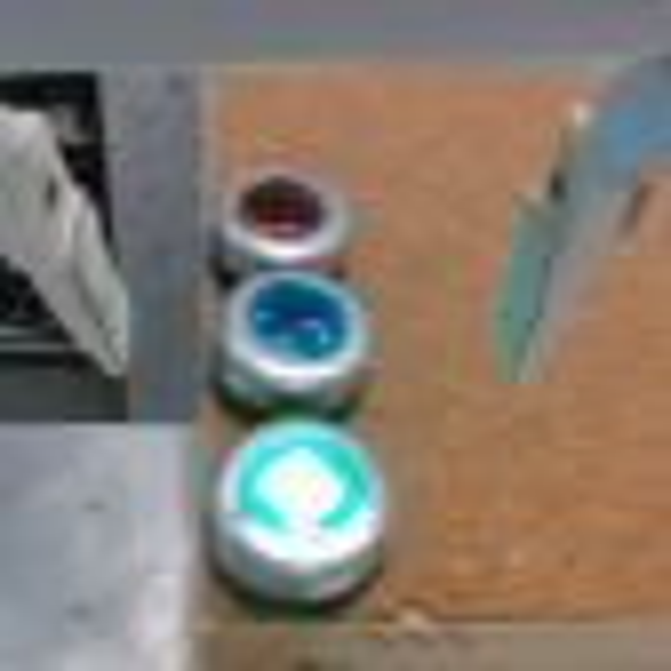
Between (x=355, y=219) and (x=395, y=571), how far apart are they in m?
0.209

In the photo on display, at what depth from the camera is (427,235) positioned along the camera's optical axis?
1.530ft

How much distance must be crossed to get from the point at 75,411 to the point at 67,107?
634mm

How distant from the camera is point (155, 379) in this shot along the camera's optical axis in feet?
5.163

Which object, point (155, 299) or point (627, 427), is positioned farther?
point (155, 299)

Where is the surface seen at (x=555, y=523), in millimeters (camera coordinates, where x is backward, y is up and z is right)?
(-354, -78, 89)

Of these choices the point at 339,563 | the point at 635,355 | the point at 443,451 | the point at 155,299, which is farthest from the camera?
the point at 155,299

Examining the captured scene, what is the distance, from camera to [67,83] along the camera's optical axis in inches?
69.50

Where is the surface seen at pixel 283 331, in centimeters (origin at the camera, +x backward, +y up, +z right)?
(-36.2, 0.2, -2.6)

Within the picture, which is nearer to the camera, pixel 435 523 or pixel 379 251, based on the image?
pixel 435 523

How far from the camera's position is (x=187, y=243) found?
1.359 meters

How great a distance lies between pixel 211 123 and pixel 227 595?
11.81 inches

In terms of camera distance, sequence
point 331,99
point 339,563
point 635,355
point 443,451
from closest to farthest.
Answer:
point 339,563, point 443,451, point 635,355, point 331,99

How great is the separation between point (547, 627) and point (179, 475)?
0.568 metres

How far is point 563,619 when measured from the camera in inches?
12.92

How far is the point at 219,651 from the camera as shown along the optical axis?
320 millimetres

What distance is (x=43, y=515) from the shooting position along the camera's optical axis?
0.792m

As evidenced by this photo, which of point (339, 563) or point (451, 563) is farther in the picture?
point (451, 563)

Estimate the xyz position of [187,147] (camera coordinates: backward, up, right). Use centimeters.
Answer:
(-124.4, 28.0, -23.0)

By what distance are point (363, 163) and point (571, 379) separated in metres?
0.184

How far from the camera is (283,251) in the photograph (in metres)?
0.390

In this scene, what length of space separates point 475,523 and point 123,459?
56.7cm

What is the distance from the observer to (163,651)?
0.726 metres
